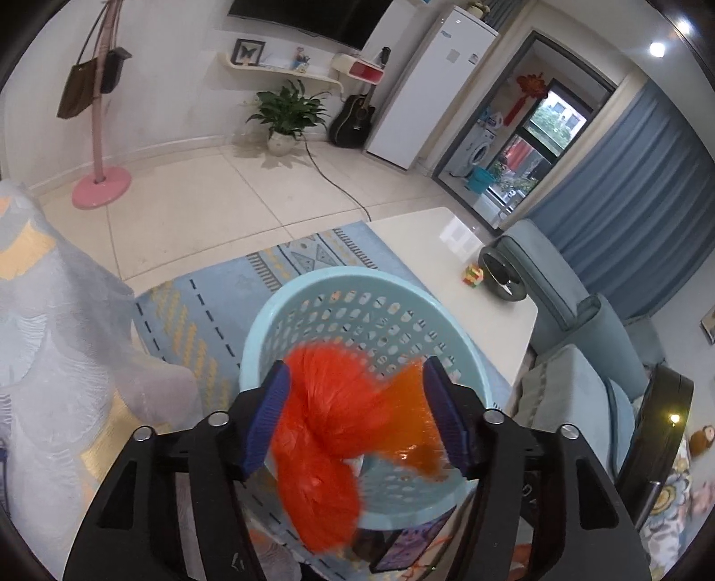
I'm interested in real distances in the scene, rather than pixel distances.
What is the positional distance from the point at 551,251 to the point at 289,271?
6.197 ft

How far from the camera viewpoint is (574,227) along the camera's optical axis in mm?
1747

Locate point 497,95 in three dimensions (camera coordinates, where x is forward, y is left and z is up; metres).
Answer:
(2.601, -1.875, 2.698)

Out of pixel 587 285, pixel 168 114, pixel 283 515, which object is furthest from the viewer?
pixel 587 285

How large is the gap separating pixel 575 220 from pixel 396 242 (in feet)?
6.551

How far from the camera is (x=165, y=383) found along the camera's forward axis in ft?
0.356

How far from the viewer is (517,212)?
2.066 meters

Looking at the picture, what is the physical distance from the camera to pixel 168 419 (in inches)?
3.72

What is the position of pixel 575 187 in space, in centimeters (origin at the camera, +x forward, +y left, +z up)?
(161.1, -180.4, 89.6)

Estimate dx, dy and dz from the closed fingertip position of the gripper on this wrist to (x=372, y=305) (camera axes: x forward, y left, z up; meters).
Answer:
(0.197, -0.018, 0.024)

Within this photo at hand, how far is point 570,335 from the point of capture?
117.9 cm

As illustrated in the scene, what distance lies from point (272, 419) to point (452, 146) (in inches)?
112.83

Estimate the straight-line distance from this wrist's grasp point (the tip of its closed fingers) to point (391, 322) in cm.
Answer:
22.0

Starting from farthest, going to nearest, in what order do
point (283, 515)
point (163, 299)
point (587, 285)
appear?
1. point (587, 285)
2. point (163, 299)
3. point (283, 515)

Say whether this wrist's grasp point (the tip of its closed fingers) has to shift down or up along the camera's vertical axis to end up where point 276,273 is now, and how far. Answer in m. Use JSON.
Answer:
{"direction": "up", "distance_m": 0.083}

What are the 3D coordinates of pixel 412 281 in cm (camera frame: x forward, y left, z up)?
(74.9, -15.0, 4.0)

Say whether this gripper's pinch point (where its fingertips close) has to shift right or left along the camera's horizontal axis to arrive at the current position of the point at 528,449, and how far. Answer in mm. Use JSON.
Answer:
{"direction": "right", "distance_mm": 50}

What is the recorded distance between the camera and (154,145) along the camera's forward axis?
1.081 m

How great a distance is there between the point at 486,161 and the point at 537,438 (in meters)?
4.026

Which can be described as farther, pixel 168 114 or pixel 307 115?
pixel 307 115

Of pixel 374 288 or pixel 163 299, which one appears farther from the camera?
pixel 163 299

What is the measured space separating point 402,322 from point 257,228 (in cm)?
102.3

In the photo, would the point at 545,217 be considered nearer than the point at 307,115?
No

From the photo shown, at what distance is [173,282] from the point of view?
1.468ft

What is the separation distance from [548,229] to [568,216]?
23.2 centimetres

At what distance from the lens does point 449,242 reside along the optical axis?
100.2cm

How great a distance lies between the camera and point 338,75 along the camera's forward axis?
154.3 cm
